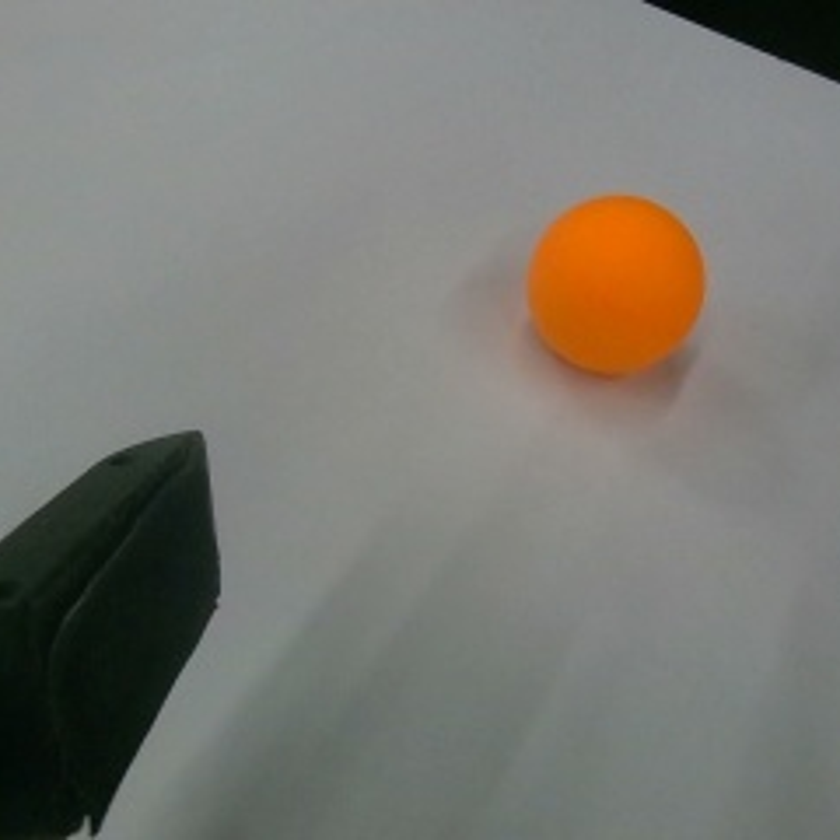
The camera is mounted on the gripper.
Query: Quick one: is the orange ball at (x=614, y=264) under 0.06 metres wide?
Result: yes
